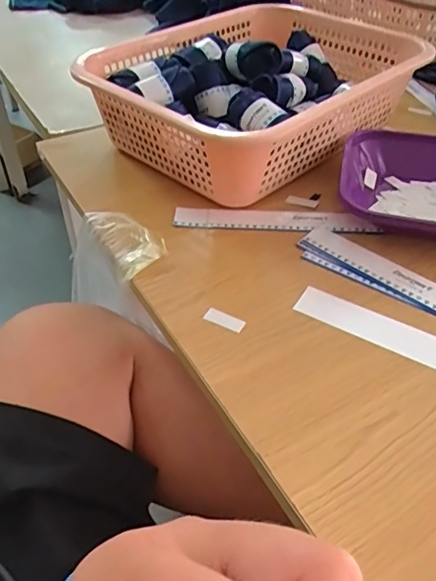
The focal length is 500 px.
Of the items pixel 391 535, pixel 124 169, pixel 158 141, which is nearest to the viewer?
pixel 391 535

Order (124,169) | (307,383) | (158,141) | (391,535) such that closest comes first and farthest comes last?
1. (391,535)
2. (307,383)
3. (158,141)
4. (124,169)

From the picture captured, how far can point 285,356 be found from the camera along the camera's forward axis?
0.402 metres

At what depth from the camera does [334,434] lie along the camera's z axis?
0.349m

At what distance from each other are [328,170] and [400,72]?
13.6 centimetres

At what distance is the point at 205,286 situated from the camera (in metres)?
0.460

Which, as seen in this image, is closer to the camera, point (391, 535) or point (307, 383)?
point (391, 535)

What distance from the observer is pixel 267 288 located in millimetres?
450

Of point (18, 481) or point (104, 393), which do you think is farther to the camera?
point (104, 393)

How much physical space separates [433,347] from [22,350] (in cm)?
36.1

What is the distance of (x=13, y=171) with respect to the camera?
206.6 centimetres

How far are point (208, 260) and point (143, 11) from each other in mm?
832

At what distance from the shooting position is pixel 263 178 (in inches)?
20.28

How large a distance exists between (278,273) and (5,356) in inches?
10.48

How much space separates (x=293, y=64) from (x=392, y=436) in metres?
0.490

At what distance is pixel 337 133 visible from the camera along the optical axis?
56.9cm

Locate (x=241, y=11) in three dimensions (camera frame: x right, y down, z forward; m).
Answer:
(0.033, -0.401, 0.721)

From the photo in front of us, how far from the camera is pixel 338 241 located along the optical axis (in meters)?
0.502

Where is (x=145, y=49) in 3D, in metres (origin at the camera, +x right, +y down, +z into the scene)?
(-0.094, -0.314, 0.649)

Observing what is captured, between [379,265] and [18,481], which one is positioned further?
[379,265]

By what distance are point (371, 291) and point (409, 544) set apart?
0.216 meters

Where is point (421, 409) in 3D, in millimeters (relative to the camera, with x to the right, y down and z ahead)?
(148, 86, 362)

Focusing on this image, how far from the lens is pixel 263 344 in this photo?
1.345ft
